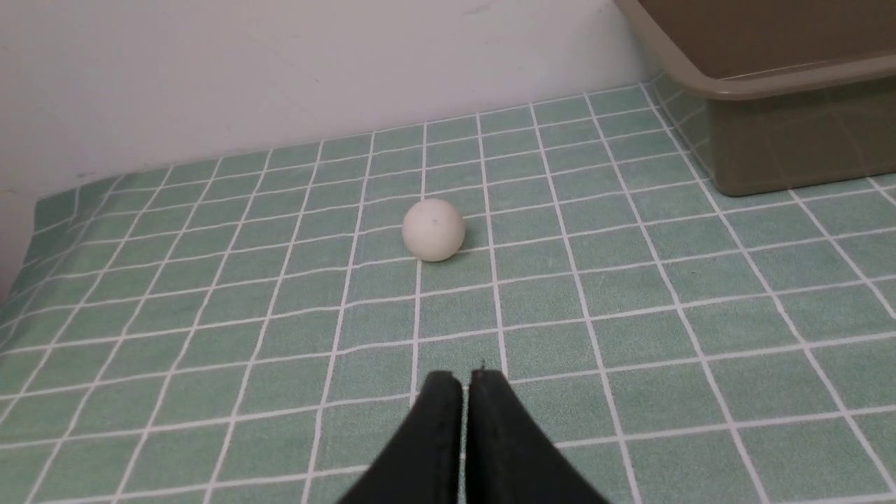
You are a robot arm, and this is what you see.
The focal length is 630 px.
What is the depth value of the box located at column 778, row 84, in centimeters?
The camera is 34.0 centimeters from the box located at column 778, row 84.
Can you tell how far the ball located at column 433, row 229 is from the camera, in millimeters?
Its depth is about 387 millimeters.
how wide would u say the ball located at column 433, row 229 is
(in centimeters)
Around 4.0 centimeters across.
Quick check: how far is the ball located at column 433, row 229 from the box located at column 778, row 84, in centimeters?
Looks like 20.6 centimeters.
